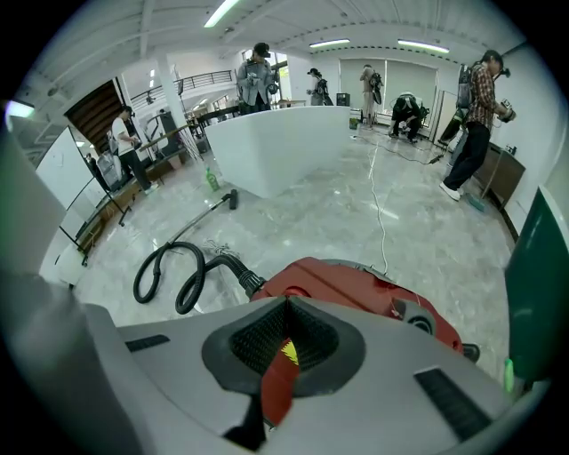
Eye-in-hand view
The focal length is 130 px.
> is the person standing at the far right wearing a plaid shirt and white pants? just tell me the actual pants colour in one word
black
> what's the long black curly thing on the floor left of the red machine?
a vacuum hose
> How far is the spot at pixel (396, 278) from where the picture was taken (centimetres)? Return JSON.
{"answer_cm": 52.1}
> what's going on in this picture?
several people are spread around a bright indoor room with a shiny floor and a white counter, while a red machine with a black hose sits right in front of the gripper.
